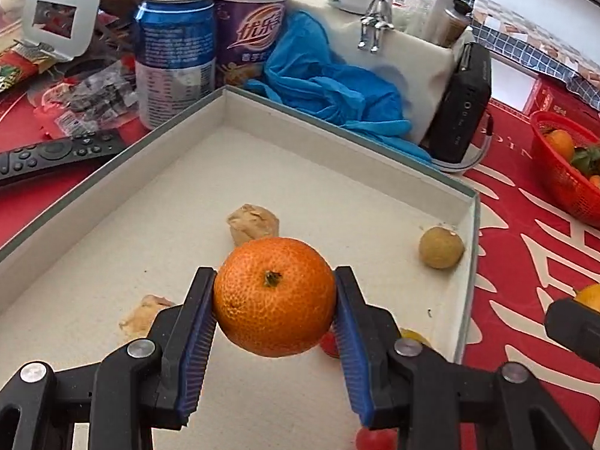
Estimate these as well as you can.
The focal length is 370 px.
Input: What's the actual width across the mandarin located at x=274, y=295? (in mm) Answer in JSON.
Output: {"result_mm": 36}
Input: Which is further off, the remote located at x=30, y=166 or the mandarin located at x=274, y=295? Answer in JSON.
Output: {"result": "remote"}
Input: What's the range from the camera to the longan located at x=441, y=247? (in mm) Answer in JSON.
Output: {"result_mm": 201}
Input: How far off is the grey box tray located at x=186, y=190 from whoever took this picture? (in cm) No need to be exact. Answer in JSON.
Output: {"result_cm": 24}
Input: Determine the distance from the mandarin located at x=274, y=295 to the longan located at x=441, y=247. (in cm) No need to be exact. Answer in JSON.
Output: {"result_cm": 15}
